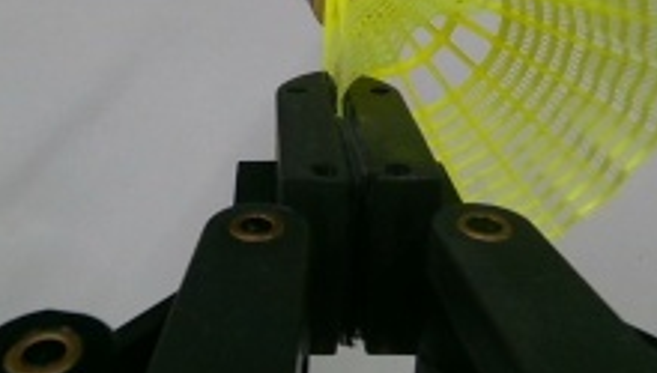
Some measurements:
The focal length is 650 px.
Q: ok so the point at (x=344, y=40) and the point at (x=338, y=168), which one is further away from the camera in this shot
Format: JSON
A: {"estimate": "point at (x=344, y=40)"}
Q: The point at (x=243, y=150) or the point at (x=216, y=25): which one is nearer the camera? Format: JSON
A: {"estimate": "point at (x=243, y=150)"}
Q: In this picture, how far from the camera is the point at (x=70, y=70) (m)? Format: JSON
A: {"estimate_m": 0.273}
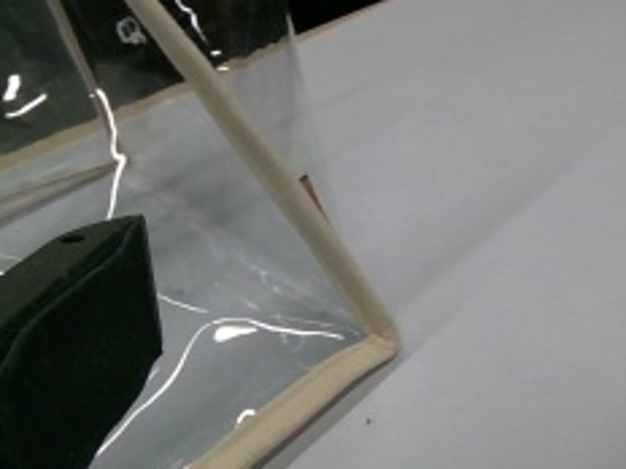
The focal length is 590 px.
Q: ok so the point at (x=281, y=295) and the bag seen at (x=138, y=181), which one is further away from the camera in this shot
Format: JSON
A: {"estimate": "bag seen at (x=138, y=181)"}
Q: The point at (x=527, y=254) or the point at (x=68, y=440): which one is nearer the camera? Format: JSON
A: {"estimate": "point at (x=68, y=440)"}
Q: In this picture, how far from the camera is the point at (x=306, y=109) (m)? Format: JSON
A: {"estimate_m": 0.366}
